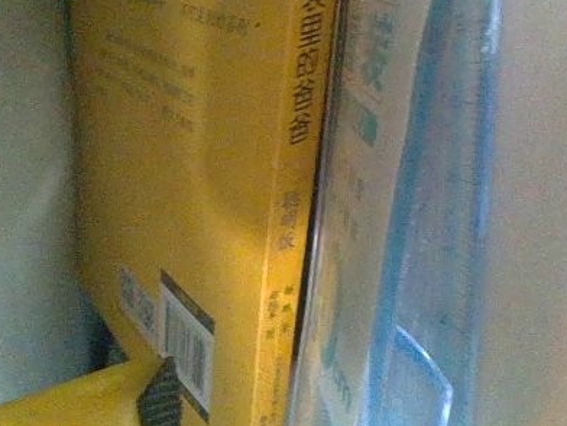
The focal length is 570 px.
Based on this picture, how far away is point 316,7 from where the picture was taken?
0.113 metres

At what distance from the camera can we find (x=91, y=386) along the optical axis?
0.082 meters

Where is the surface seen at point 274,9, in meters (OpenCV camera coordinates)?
(-0.002, -0.042, 0.116)

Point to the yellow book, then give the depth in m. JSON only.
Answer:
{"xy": [193, 109], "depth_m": 0.152}

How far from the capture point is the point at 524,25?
0.084m

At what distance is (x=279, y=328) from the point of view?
14.7cm

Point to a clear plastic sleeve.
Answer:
[423,183]

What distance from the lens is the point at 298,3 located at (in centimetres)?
11.1

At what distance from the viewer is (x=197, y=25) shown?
143mm

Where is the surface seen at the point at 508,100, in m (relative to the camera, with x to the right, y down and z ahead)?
(0.035, -0.018, 0.087)

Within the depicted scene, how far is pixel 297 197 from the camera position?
0.431ft

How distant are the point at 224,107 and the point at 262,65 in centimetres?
2.0

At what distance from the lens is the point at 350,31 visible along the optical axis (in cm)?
11.5
